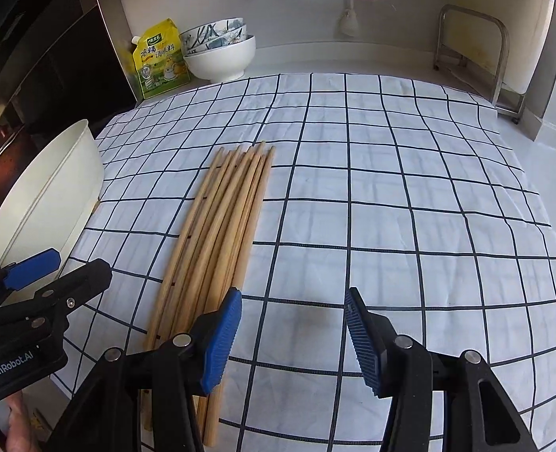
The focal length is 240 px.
If you measured straight from the spot at (471,303) to the spot at (149,127) with a ruler, what would you get?
roughly 0.441 m

If you measured straight from the spot at (254,57) to the spot at (287,63) with a ruler, what would you get?
roughly 0.070 m

If you measured straight from the spot at (254,186) to the spot at (157,90) with a ruler, what would you get?
roughly 0.454 m

What's the camera's distance to the spot at (149,127)?
roughly 0.325 m

the depth at the spot at (254,57)?
roughly 0.419 m

What's the depth to the spot at (254,186)?
roughly 0.191 m

Now determine: the spot at (289,376) or the spot at (157,90), which is farther from the camera?
the spot at (157,90)

Of the spot at (471,303) and the spot at (287,63), which has the smaller depth?
the spot at (471,303)

